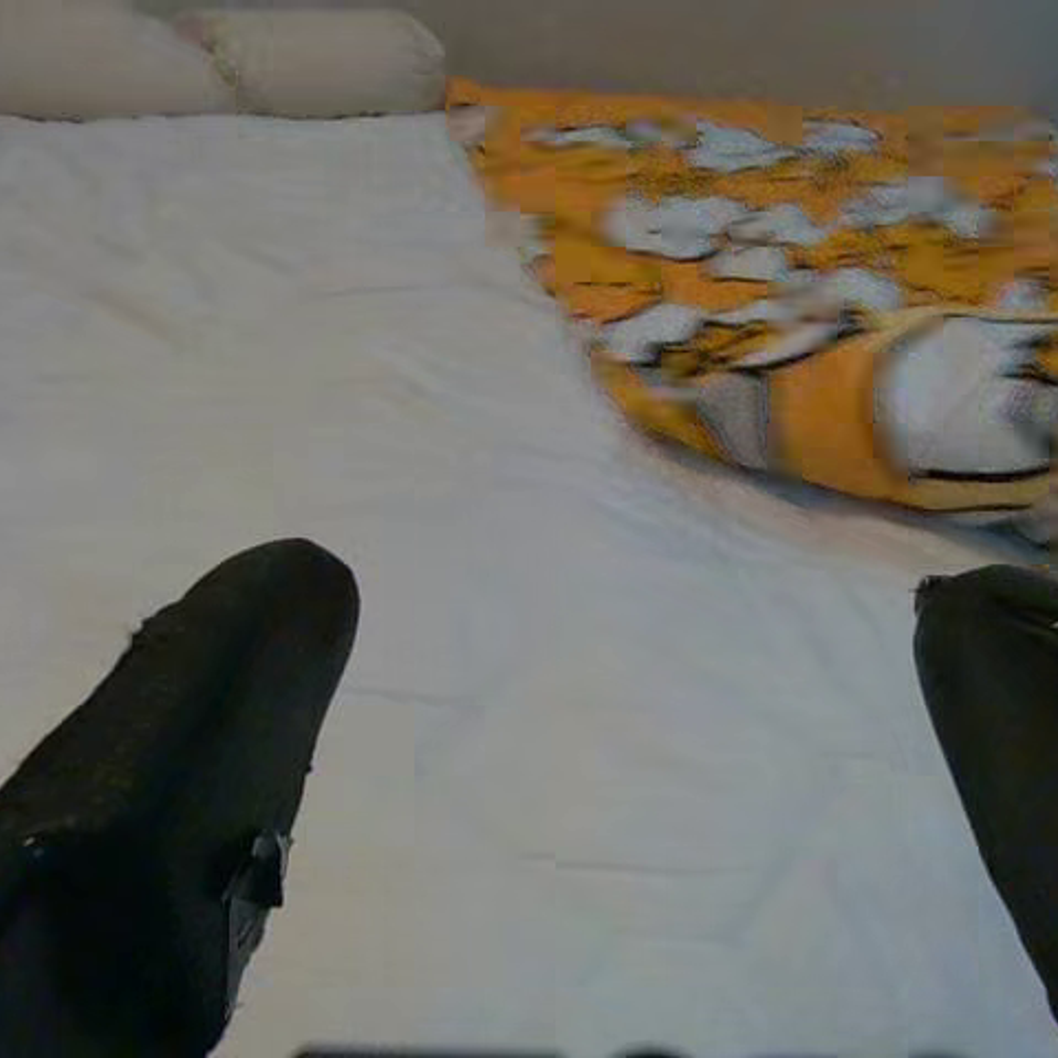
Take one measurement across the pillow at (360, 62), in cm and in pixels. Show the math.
Physical size ~ 26.4 cm
Opposite edges: (219, 65), (442, 61)
Size in pixels = sqrt((442 - 219)**2 + (65 - 61)**2) = 223 px
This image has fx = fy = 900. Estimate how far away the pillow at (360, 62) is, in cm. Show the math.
Depth = focal length * physical size / size in pixels = 900 * 26.4 / 223 = 106.5 cm
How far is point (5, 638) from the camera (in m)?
0.358
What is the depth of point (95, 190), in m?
0.798
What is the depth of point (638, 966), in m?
0.274
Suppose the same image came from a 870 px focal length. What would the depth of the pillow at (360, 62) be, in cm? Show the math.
Depth = focal length * physical size / size in pixels = 870 * 26.4 / 223 = 103.0 cm
